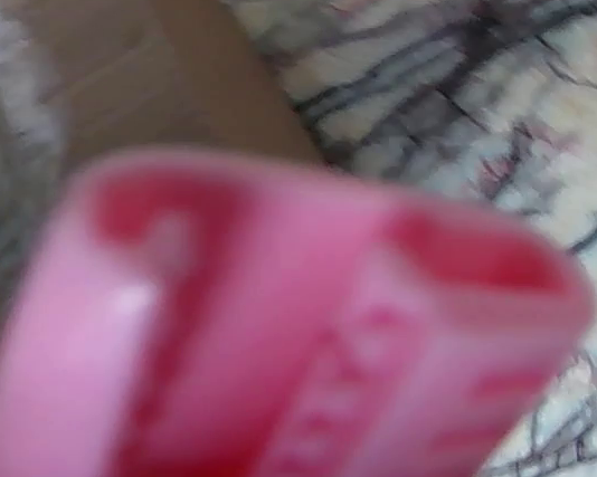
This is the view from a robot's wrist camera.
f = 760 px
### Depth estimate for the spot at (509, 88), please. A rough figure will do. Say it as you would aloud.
Thirty-six centimetres.

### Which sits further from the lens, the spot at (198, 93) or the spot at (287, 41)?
The spot at (287, 41).

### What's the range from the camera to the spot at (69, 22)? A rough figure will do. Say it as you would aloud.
Twenty-six centimetres.

